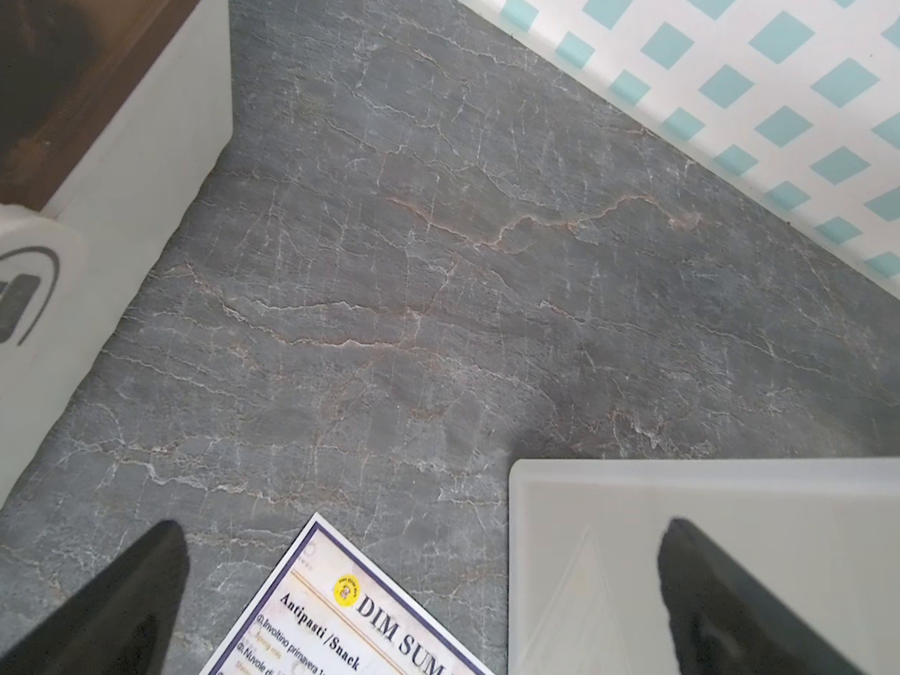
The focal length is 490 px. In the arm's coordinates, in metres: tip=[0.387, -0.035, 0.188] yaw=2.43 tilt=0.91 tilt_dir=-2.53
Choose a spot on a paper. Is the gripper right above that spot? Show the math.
Paper: pixel (332, 650)
Spot straight below the gripper: (311, 515)
Offset right in the image: about 0.014 m
Offset up in the image: about -0.054 m
Image right, in the arm's axes = (cos(yaw), sin(yaw)) = (cos(2.43), sin(2.43)) = (-0.757, 0.653)
Image up, in the arm's axes = (-sin(yaw), cos(yaw)) = (-0.653, -0.757)
Move = offset right * image right + offset up * image up = 0.014 * (-0.757, 0.653) + (-0.054) * (-0.653, -0.757) = (0.025, 0.050) m
Target = tip + move = (0.387, -0.035) + (0.025, 0.050) = (0.412, 0.015) m
Distance to move = sqrt(0.025^2 + 0.050^2) = 0.056 m
Lined up (within 0.02 m)? 0.056 >= 0.02, so no
